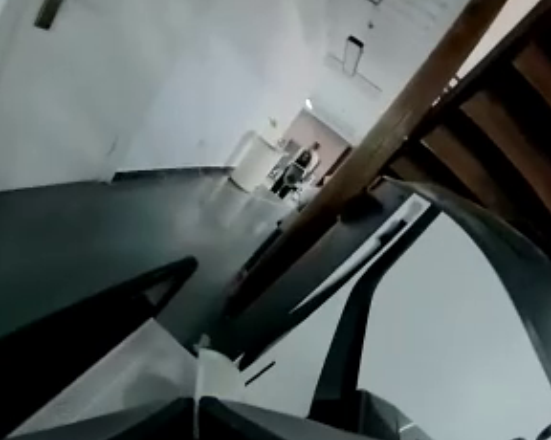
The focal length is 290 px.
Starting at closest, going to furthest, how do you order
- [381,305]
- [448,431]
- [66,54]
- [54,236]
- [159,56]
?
[448,431] < [381,305] < [66,54] < [54,236] < [159,56]

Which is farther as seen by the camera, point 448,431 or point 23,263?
point 23,263

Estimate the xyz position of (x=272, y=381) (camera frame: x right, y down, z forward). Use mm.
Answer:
(6, 306, 505)

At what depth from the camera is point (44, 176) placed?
1.25m

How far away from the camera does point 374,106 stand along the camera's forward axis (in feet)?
15.10

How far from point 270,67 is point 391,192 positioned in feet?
8.90

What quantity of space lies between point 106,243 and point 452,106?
1.64m

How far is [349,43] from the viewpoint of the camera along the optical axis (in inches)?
123.69

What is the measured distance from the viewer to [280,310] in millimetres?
691

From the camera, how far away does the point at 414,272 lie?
0.45m

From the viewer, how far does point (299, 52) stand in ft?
10.72

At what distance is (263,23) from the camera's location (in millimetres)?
2209

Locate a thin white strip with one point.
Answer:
(201, 366)

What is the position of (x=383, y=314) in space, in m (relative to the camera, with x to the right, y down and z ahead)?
(0.174, 0.143, 0.442)

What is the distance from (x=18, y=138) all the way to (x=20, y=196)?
32.5 cm

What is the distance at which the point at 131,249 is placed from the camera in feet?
4.53

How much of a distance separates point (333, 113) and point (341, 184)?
3.78 meters

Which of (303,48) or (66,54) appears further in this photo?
(303,48)
